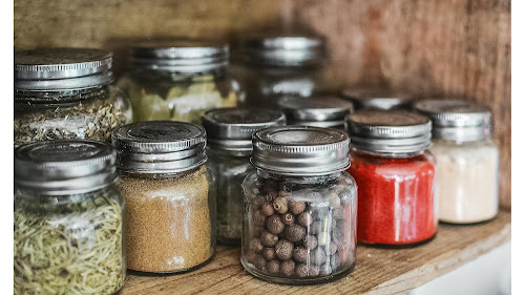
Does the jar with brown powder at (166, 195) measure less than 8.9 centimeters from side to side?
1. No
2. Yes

2.

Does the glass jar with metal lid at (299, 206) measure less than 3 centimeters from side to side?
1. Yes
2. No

2.

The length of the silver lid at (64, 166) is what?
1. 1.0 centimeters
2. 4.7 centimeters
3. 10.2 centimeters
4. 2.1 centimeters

2.

